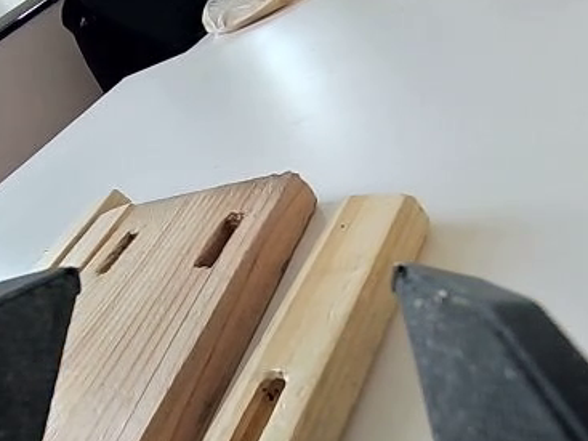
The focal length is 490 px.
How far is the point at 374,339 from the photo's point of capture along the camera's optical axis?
16.3 cm

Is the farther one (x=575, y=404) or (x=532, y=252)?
(x=532, y=252)

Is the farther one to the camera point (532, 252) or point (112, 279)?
point (112, 279)

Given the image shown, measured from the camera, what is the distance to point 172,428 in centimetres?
16.0

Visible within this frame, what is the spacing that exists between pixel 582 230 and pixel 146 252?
195mm

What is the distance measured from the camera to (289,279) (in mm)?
211

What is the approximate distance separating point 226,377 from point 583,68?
20.8 centimetres

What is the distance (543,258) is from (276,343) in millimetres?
91

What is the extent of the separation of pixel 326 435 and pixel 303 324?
0.119ft

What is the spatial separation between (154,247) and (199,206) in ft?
0.112

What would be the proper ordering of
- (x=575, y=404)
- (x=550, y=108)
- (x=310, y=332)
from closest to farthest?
1. (x=575, y=404)
2. (x=310, y=332)
3. (x=550, y=108)

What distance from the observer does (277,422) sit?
0.138 m

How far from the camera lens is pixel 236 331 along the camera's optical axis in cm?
19.0

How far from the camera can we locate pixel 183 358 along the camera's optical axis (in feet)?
0.569

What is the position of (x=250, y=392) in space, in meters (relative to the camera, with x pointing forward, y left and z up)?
(0.151, 0.014, -0.055)

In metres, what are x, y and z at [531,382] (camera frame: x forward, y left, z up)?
(0.061, -0.029, -0.020)

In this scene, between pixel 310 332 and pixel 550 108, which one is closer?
pixel 310 332

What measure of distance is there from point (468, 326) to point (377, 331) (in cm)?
9.3

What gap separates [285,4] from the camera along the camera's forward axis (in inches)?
26.98

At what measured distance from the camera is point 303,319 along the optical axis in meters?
0.165

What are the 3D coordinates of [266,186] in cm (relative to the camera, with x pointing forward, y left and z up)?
(24.4, 1.4, 1.7)

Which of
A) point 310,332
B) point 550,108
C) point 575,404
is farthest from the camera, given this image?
point 550,108

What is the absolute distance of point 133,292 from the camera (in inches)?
9.05
